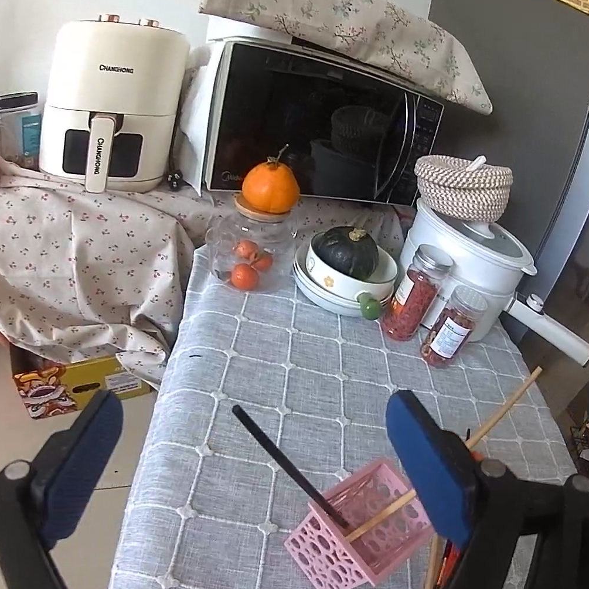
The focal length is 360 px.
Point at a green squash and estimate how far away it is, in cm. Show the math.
Pixel: (344, 247)
Edges: (318, 234), (377, 264)
Size in the image = √((377 − 318)² + (264 − 234)²) = 66 px
Actual size ≈ 10.3 cm
Distance = focal length × actual size ÷ size in the image = 360 × 10.3 ÷ 66 = 56.2 cm
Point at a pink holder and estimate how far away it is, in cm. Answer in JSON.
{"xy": [334, 565], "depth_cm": 20.0}
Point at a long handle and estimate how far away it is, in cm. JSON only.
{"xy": [104, 123], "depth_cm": 42.5}
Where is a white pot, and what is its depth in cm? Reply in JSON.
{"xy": [491, 261], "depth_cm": 43.6}
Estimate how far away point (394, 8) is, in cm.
40.9
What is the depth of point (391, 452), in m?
0.359
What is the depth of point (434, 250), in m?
0.470
